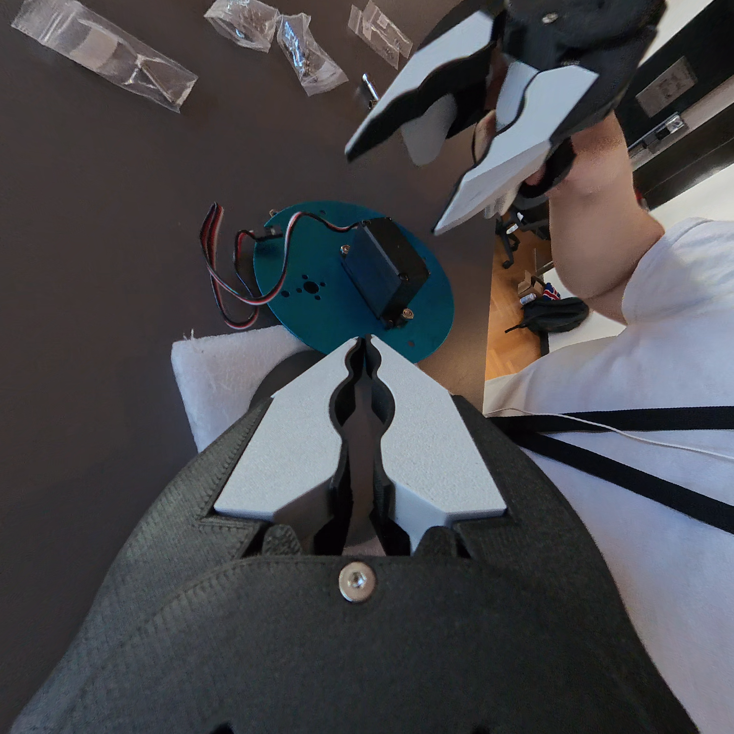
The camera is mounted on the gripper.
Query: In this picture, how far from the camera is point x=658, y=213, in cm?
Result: about 237.3 centimetres
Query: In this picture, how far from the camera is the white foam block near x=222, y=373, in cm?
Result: about 13.1 centimetres
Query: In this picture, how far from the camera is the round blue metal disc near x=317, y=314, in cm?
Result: about 15.3 centimetres
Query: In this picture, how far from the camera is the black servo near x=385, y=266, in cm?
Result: about 14.7 centimetres
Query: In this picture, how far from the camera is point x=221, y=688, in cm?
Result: about 4.0 centimetres
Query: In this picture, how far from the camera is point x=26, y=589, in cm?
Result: about 8.8 centimetres
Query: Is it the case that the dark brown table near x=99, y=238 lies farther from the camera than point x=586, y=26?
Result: no
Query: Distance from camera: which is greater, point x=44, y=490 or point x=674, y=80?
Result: point x=674, y=80
